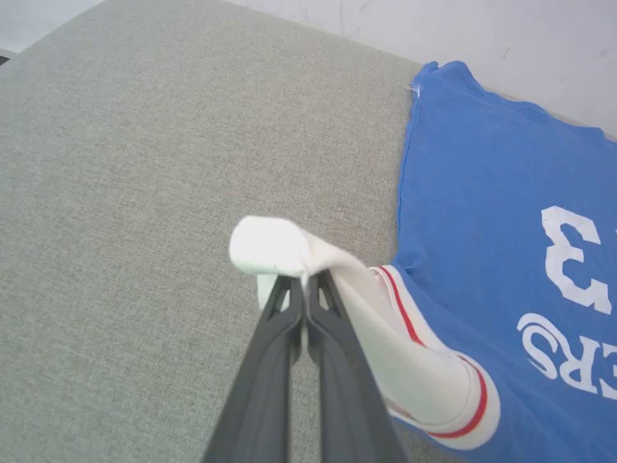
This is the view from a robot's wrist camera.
### How far does the surface at (56, 124) lie from the point of view of this shot?
roughly 23.6 cm

### Between the surface at (279, 159) and the surface at (89, 420), what's closest to the camera?
the surface at (89, 420)

### Can you estimate how far the surface at (36, 414) is from the surface at (56, 124)?
roughly 20.0 cm

### camera to the surface at (220, 303) distance pls
roughly 18.3 cm

### Is the distance from the camera to the surface at (518, 362) smaller than the distance from the camera to the surface at (36, 414)? True or false?
false

### Any idea how far the surface at (279, 159) is from the surface at (518, 362)?
roughly 20.4 cm

### Compute the depth of the surface at (209, 221) in camera coordinates.
roughly 20.7 cm

### What's the straight distance from the surface at (89, 420) over to the surface at (220, 303)?
roughly 8.0 cm

